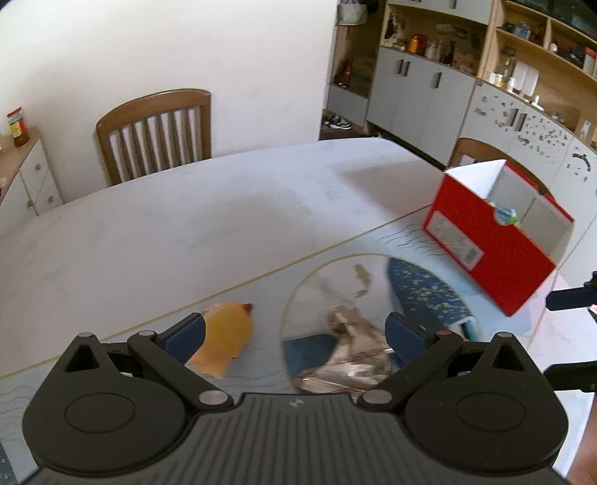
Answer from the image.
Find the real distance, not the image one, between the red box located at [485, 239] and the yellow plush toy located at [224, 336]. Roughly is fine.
Approximately 34 cm.
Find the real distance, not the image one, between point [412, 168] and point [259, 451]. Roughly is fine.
Approximately 64 cm.
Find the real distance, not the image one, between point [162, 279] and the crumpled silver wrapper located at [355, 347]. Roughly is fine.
Approximately 23 cm.
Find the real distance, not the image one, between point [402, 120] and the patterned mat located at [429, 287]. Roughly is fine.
Approximately 233 cm.
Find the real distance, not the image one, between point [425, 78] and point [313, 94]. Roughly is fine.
Approximately 129 cm.
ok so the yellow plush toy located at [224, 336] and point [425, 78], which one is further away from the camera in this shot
point [425, 78]
